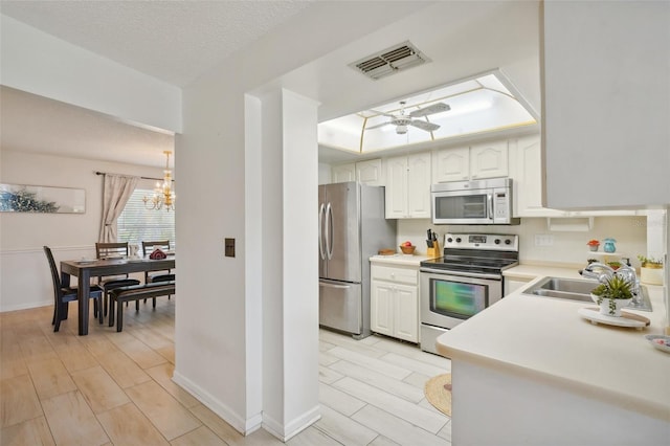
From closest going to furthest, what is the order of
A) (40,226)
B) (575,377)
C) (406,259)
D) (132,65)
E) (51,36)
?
(575,377), (51,36), (132,65), (406,259), (40,226)

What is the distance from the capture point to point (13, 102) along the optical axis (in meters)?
2.85

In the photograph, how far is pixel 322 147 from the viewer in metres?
3.48

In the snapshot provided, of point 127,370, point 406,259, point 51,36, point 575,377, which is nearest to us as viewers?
point 575,377

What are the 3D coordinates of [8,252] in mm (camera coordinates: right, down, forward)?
(-4641, 425, 4559)

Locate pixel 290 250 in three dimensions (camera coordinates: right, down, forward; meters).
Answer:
(-0.28, 0.17, 1.99)

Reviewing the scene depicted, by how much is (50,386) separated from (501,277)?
376cm

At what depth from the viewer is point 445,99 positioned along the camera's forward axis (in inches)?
121

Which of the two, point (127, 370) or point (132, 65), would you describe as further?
point (127, 370)

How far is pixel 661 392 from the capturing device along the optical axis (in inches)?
33.7

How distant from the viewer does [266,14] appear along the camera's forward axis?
5.34ft

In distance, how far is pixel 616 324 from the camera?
1.34 metres

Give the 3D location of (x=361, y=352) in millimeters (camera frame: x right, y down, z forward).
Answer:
(267, 1293, 3203)

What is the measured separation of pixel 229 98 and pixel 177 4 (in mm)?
594

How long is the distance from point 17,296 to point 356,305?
16.2ft

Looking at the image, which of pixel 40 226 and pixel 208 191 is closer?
pixel 208 191

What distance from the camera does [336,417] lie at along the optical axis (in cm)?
213

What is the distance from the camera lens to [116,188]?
5.53m

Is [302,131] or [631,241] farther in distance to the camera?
[631,241]

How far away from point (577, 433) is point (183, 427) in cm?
207

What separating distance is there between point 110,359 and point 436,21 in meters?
3.68

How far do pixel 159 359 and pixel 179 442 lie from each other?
136 cm

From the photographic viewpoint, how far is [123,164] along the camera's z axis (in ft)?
18.5
